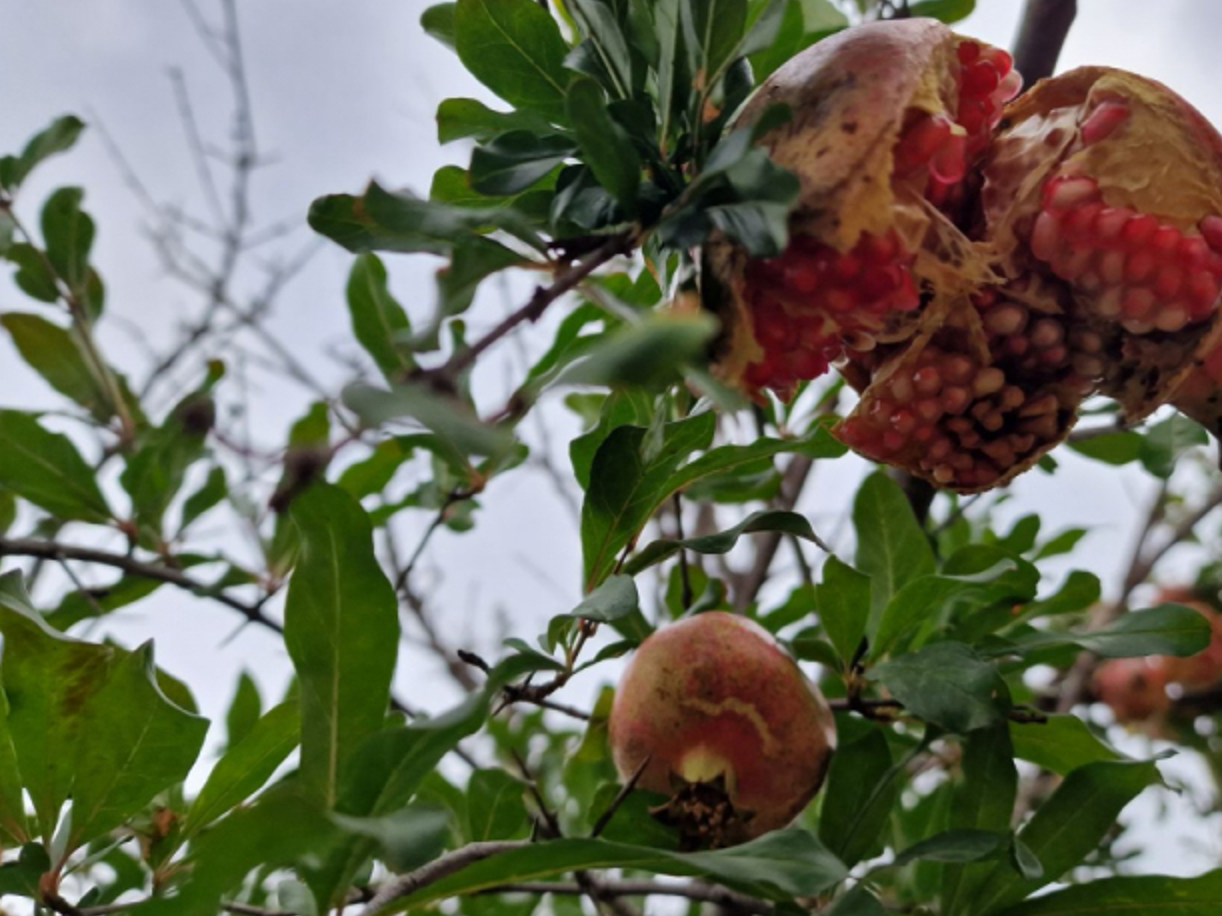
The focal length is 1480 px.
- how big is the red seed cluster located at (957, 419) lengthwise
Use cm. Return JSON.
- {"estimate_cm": 4.9}
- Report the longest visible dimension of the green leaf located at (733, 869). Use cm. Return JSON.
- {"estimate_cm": 8.0}
